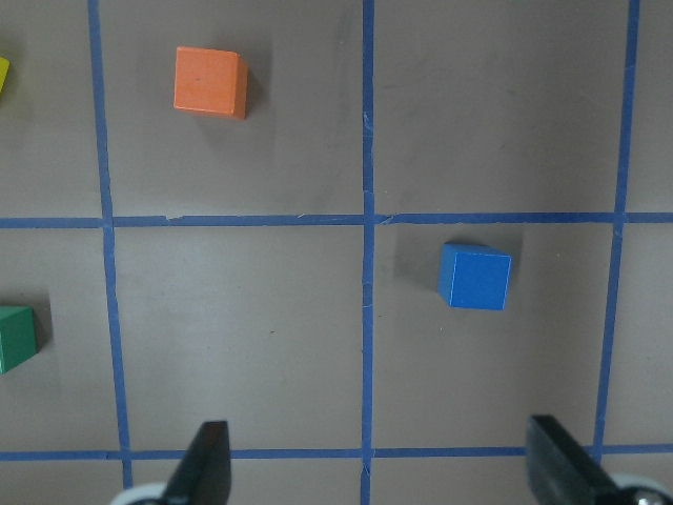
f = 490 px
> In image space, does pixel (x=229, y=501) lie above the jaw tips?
no
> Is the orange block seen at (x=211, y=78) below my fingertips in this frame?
no
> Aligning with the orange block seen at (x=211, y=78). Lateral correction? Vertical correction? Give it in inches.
left by 4.5 inches and up by 6.9 inches
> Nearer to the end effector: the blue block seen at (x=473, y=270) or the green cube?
the blue block
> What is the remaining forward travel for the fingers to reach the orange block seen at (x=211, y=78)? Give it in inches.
9.8 inches
